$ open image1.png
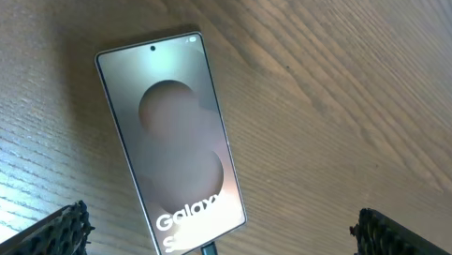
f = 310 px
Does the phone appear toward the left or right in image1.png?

left

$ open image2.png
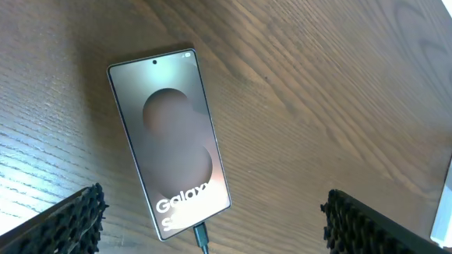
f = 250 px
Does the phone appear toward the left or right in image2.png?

left

